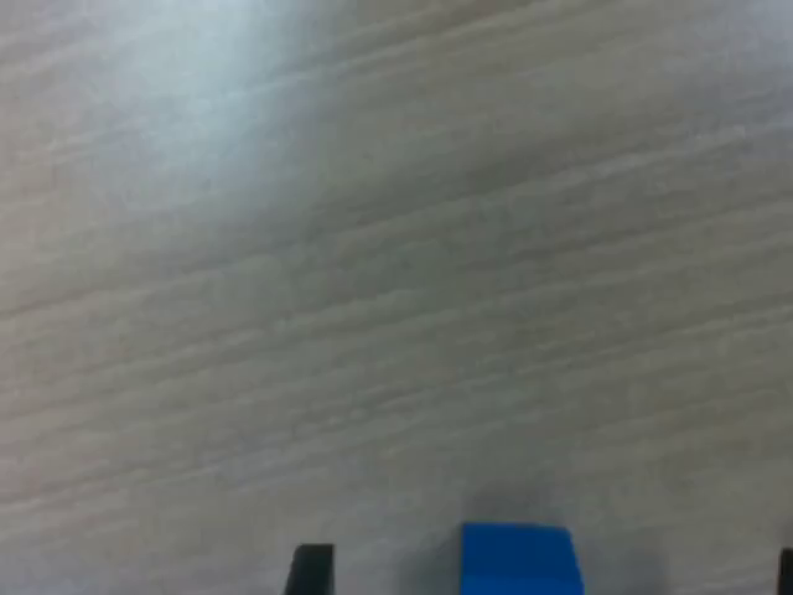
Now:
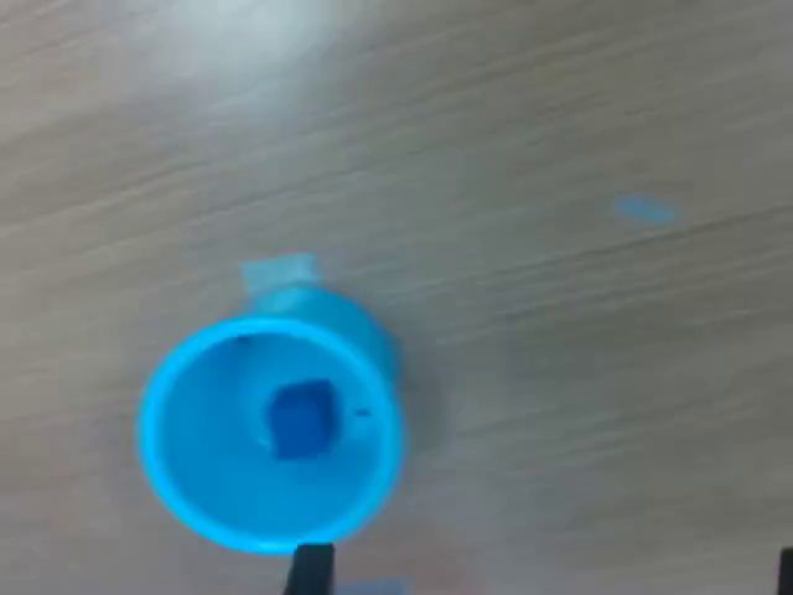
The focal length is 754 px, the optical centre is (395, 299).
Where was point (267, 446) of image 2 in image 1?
out of view
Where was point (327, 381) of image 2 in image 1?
out of view
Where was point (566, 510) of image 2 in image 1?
out of view
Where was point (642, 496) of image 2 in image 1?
out of view
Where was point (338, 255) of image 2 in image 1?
out of view
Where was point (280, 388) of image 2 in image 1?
out of view
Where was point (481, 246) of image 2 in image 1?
out of view
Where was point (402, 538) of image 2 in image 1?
out of view
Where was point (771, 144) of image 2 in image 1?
[715, 486]
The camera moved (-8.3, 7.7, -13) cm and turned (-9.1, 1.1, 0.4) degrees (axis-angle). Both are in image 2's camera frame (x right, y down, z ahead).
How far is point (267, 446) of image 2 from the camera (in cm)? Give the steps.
Same point in image 1: out of view, so can't triangulate
Estimated depth ≈ 35.8 cm
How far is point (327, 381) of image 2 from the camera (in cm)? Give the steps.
Same point in image 1: out of view, so can't triangulate
Estimated depth ≈ 35.1 cm
